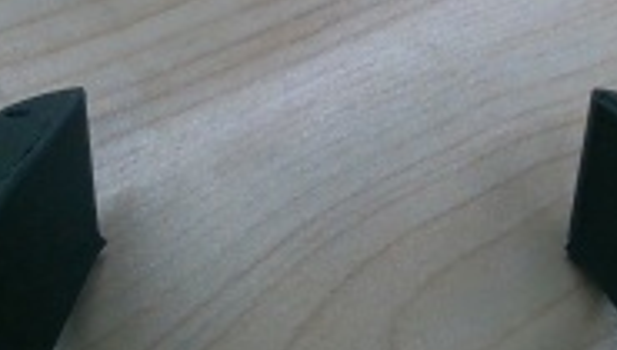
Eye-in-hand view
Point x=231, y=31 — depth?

116 mm

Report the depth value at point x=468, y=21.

120 mm

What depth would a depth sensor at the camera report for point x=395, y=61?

116 mm

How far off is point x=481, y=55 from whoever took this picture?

117 mm

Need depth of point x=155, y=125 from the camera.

109 mm

